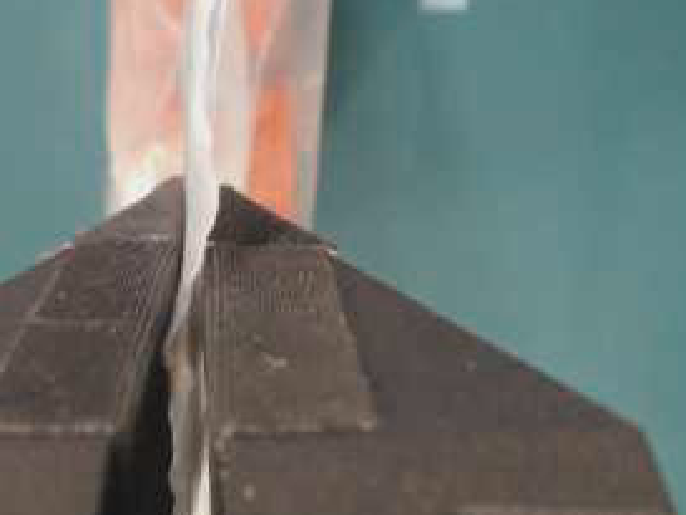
### How far is the surface at column 672, row 23 from where the picture was taken?
A: 0.342 m B: 0.131 m C: 0.212 m D: 0.554 m
A

### How far is the surface at column 549, row 232 from where the picture was taken?
A: 0.191 m B: 0.354 m
B

### How far is the surface at column 403, row 254 from where the picture was taken?
A: 0.795 m B: 0.529 m C: 0.352 m D: 0.234 m
C

